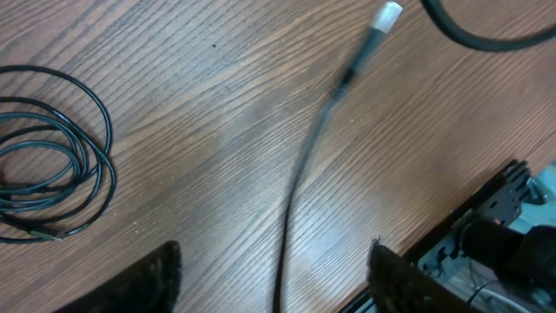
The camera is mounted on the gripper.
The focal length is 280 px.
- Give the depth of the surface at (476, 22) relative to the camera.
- approximately 399 millimetres
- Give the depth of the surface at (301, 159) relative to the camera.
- approximately 357 millimetres
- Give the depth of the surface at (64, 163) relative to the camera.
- approximately 284 millimetres
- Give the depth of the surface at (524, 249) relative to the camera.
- approximately 319 millimetres
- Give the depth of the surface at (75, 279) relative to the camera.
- approximately 305 millimetres
